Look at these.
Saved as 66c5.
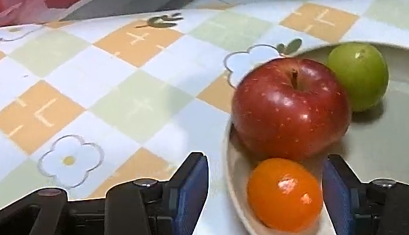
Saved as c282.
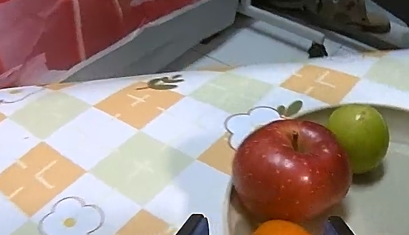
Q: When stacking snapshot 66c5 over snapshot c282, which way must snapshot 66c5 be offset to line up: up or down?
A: Down
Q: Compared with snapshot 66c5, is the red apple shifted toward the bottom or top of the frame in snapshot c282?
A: Bottom
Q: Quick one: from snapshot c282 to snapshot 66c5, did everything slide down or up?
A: Up
